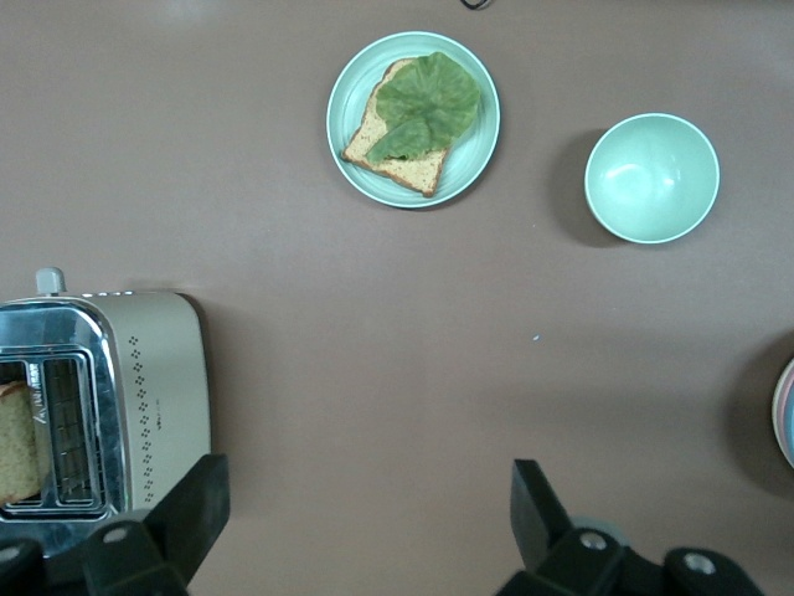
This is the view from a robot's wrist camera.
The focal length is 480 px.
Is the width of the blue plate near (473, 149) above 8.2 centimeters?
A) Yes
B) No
A) Yes
